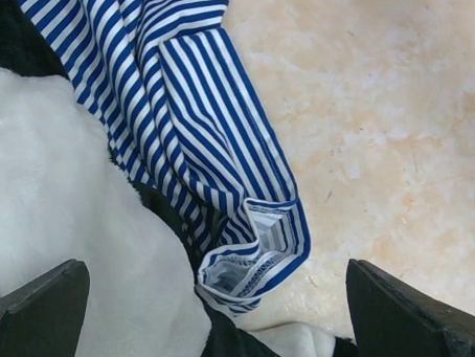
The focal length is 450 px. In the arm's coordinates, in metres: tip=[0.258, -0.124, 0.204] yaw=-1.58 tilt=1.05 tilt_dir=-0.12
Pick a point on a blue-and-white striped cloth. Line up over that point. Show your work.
Blue-and-white striped cloth: at (125, 15)
Where the gripper would land: (191, 278)
Error right in the image ≈ -0.038 m
Error up in the image ≈ 0.188 m
Image right, in the arm's axes = (cos(yaw), sin(yaw)) = (cos(-1.58), sin(-1.58)) = (-0.009, -1.000)
Image up, in the arm's axes = (-sin(yaw), cos(yaw)) = (1.000, -0.009)
Move = error right × image right + error up × image up = -0.038 × (-0.009, -1.000) + 0.188 × (1.000, -0.009) = (0.188, 0.036) m
Target = tip + move = (0.258, -0.124) + (0.188, 0.036) = (0.446, -0.088) m
Distance to move = √(0.188² + 0.036²) = 0.191 m
Lined up before moving (within 0.02 m)? 0.191 ≥ 0.02, so no
